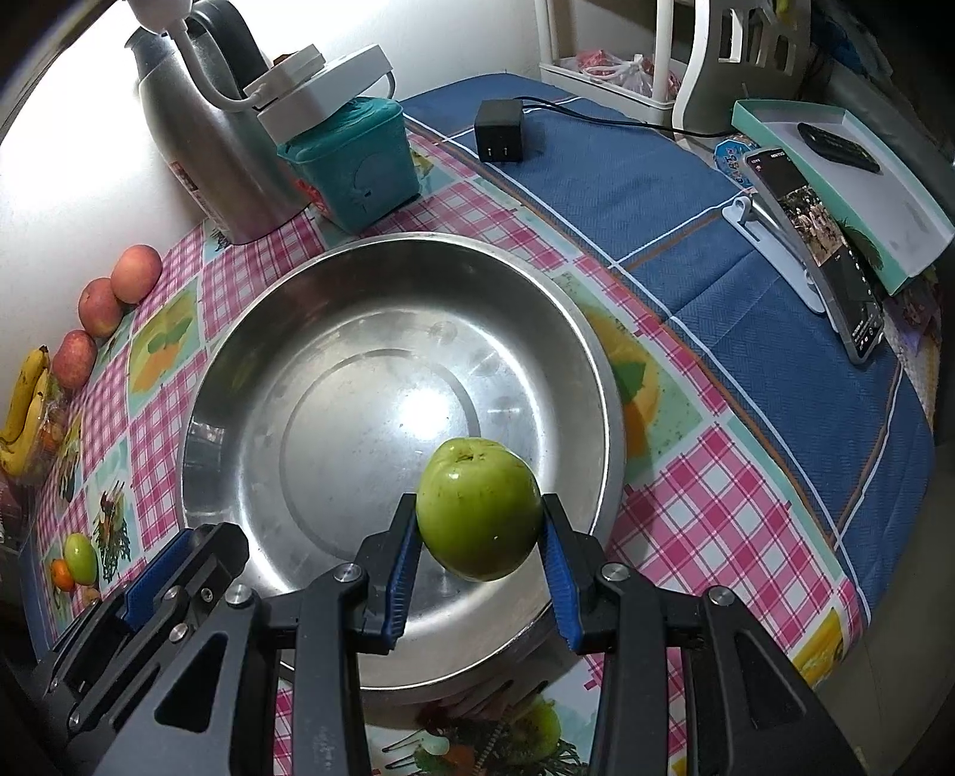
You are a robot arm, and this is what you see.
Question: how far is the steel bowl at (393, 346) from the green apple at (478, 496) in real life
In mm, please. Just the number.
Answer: 131

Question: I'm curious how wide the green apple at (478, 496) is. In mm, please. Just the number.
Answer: 35

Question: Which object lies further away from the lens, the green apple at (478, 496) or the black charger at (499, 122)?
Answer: black charger

